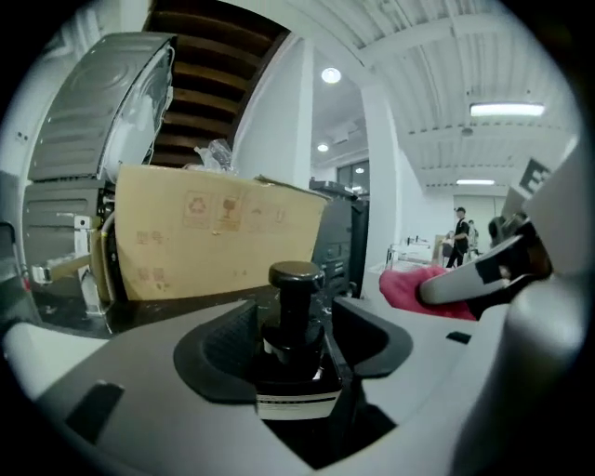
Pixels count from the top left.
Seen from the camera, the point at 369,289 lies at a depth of 25.8 in.
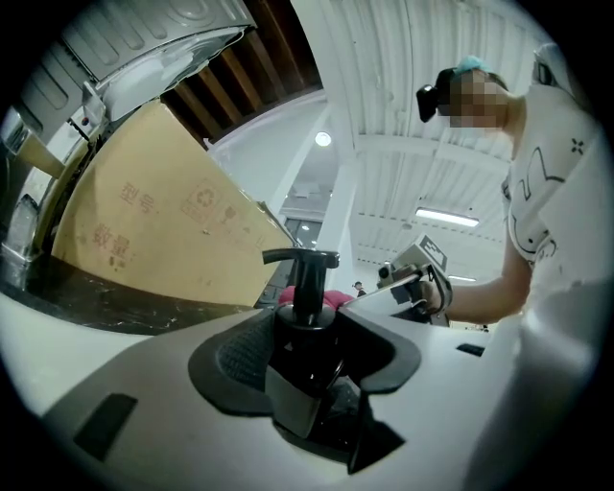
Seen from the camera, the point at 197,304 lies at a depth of 9.5 in.
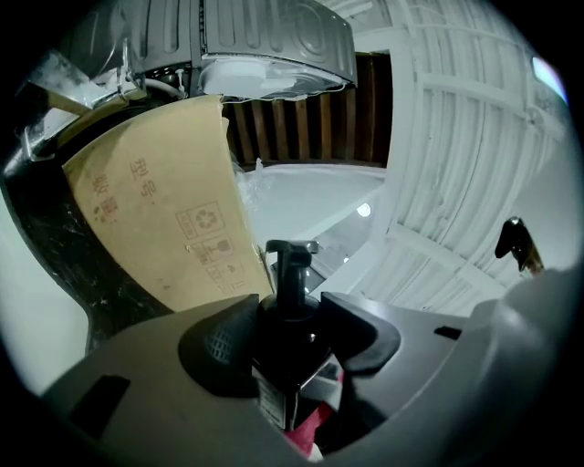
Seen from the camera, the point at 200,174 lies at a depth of 6.8 in.
